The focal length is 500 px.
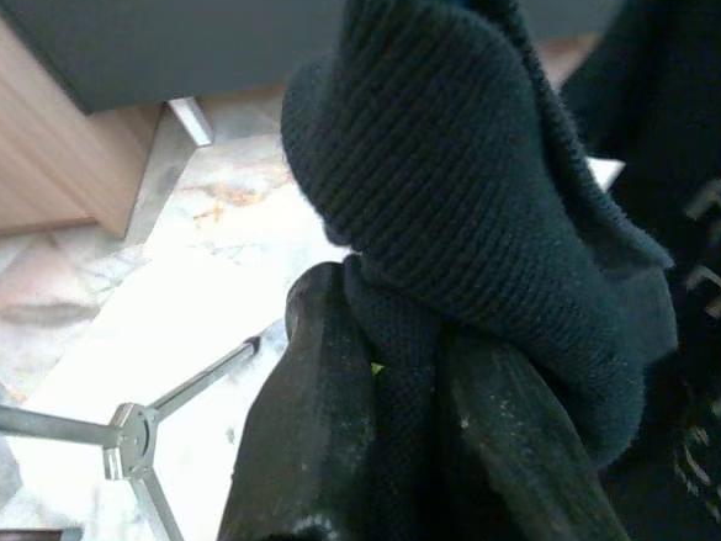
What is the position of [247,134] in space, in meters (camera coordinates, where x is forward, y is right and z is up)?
(1.117, -0.259, 0.309)

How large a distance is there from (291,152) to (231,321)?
858mm

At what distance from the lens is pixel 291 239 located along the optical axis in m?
0.953

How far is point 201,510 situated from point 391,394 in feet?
2.588

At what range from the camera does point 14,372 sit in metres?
0.908

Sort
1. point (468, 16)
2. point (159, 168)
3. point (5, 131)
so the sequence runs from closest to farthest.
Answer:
1. point (468, 16)
2. point (5, 131)
3. point (159, 168)

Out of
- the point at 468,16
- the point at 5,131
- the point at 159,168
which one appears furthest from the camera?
the point at 159,168

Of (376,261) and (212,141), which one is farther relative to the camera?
(212,141)

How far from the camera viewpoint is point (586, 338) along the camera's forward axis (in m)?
0.070

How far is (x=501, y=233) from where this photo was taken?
0.061m

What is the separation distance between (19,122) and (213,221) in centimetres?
36.7

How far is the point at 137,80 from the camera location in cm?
86.1

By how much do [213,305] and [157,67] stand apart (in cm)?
42.9

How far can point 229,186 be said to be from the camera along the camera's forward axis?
1048mm

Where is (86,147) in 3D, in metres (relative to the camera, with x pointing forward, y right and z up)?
(0.923, -0.523, 0.235)

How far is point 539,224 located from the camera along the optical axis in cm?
6.2

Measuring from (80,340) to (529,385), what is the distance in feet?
3.371

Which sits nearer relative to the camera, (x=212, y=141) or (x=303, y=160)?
(x=303, y=160)

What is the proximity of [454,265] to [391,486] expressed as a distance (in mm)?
30

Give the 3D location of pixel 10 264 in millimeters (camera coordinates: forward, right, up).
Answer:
(1045, -760, 13)

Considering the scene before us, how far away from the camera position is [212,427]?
799 mm

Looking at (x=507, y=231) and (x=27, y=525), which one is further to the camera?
(x=27, y=525)

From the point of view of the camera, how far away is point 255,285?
3.005 feet
